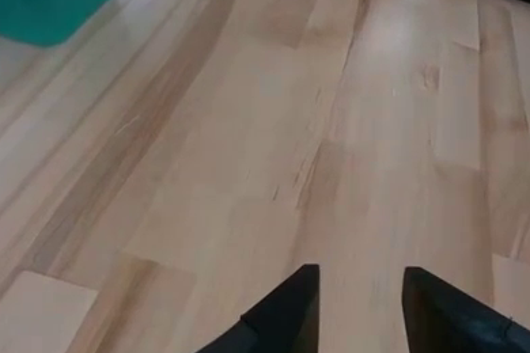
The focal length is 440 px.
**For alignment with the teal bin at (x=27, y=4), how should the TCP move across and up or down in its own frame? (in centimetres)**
Left 22 cm and up 9 cm

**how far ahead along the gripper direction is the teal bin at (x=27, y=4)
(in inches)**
9 in

